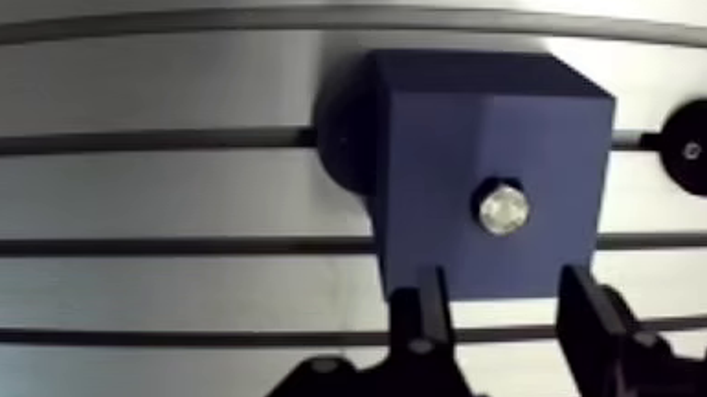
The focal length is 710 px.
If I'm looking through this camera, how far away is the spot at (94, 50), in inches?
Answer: 10.6 in.
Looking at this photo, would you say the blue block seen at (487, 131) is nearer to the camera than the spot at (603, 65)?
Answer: Yes.
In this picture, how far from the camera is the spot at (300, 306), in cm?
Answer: 32.2 cm.
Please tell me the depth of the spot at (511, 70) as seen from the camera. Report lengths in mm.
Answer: 248 mm.
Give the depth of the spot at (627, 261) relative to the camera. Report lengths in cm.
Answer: 32.1 cm.
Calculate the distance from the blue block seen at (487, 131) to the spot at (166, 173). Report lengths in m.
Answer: 0.143 m.
